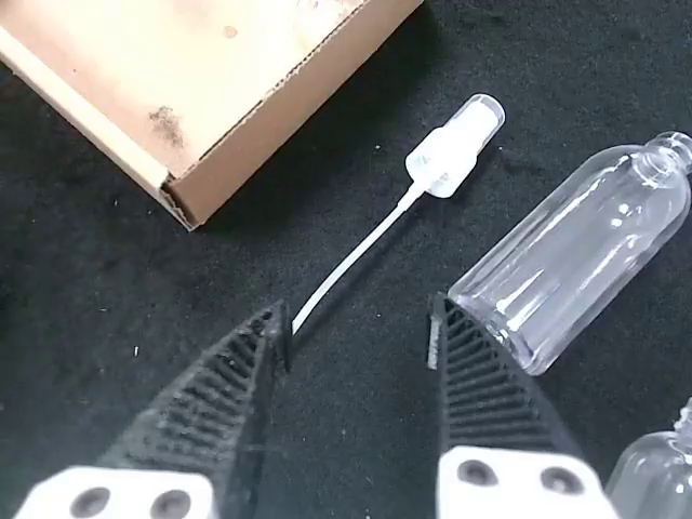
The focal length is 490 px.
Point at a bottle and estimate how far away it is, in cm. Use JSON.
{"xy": [554, 273], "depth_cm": 17.1}
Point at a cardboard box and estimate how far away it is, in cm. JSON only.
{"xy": [188, 91], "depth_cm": 20.7}
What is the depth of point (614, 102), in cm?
21.5
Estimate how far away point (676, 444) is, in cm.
17.0
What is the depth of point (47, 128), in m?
0.201
